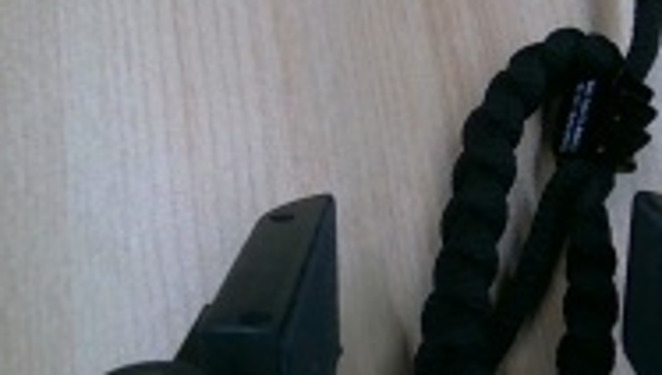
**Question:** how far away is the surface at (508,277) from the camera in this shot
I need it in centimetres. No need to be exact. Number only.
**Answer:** 12

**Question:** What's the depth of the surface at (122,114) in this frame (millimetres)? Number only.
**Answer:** 129

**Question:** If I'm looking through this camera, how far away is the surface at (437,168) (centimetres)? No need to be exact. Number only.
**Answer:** 12

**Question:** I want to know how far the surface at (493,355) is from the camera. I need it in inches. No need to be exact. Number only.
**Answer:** 4

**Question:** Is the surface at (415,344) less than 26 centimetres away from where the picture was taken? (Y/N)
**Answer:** Y

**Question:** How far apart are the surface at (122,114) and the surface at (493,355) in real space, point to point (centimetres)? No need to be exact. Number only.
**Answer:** 7

